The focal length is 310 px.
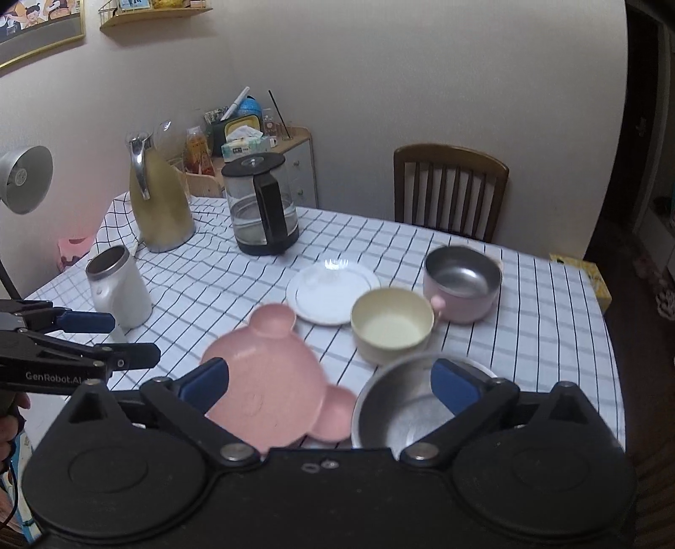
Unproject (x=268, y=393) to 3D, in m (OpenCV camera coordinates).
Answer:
(-0.082, 0.135, 0.382)

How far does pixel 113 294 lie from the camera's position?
40.8 cm

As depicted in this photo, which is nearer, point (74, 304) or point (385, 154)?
point (74, 304)

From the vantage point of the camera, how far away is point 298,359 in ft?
1.33

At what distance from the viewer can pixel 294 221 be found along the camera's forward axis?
2.058 feet

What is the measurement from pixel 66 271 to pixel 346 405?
736 millimetres

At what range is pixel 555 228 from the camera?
1031mm

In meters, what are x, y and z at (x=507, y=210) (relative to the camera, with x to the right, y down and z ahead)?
(0.703, -0.307, 1.092)

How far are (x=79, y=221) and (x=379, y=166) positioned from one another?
114.6 cm

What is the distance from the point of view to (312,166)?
132.5cm

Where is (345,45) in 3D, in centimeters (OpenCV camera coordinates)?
(5.2, -91.5, 92.9)

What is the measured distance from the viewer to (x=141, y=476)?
0.04 m

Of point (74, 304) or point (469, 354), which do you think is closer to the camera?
point (469, 354)

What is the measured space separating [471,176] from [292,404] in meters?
1.08

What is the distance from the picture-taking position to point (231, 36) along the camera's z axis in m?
1.01

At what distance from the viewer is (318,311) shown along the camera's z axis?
1.597 ft

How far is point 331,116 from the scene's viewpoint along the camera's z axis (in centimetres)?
115.9

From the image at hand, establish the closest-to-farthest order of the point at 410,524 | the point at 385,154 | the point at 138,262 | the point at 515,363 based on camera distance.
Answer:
the point at 410,524 → the point at 515,363 → the point at 138,262 → the point at 385,154

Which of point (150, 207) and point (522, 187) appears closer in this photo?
point (150, 207)

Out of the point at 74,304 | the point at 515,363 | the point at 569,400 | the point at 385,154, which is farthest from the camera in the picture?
the point at 385,154

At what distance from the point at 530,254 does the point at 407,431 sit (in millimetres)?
1163

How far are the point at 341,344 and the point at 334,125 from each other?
1053 millimetres

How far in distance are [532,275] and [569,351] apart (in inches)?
7.26
